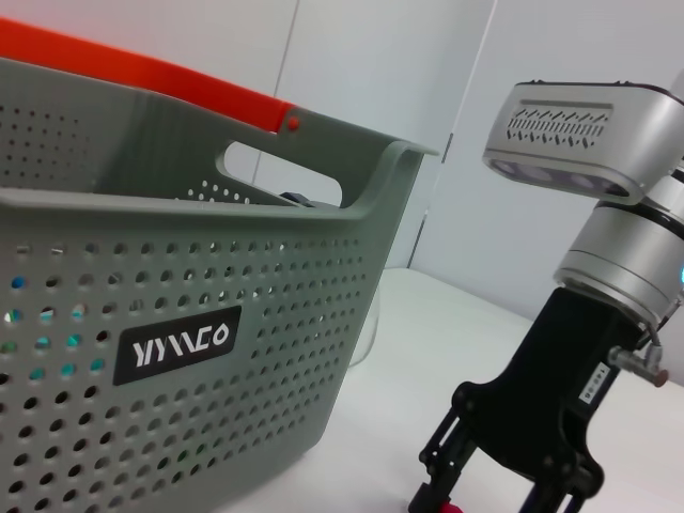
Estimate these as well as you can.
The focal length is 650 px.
Q: the point at <372, 392> or the point at <197, 469> nearer to camera
A: The point at <197, 469>
Q: i need the depth for the point at <181, 440>
I need it in cm.
A: 27 cm
Q: Need the farther of the point at <628, 245> and the point at <466, 216> from the camera.
A: The point at <466, 216>
Q: Which is nearest the camera out of the point at <450, 266> and the point at <73, 173>?
A: The point at <73, 173>
Q: Now find how far the point at <628, 245> is from the point at <372, 392>. I need it in cm.
A: 26 cm
Q: how far apart the point at <73, 173> and the point at <466, 216>
I need it in cm.
A: 60 cm
Q: Between the point at <197, 469> and the point at <450, 266>, what's the distance, in cm?
A: 71 cm
